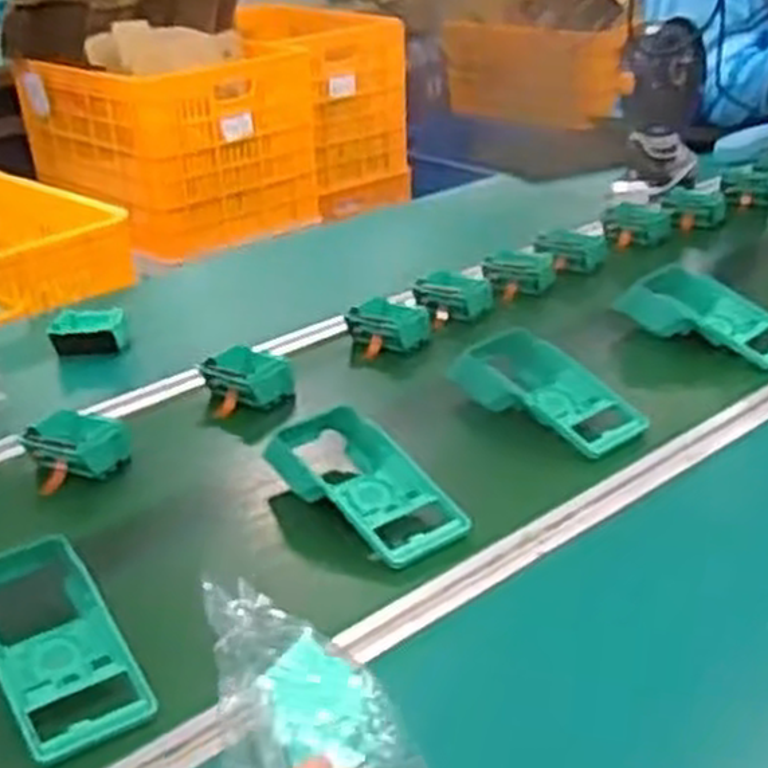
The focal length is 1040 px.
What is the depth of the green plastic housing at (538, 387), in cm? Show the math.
Edges: (466, 351), (642, 439)
Actual size ≈ 18.4 cm
Size in the image = √((642 - 466)² + (439 - 351)²) = 197 px
Depth = focal length × actual size / size in the image = 1040 × 18.4 / 197 = 97.1 cm
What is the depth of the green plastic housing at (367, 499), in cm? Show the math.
Edges: (294, 419), (436, 555)
Actual size ≈ 15.9 cm
Size in the image = √((436 - 294)² + (555 - 419)²) = 197 px
Depth = focal length × actual size / size in the image = 1040 × 15.9 / 197 = 83.9 cm
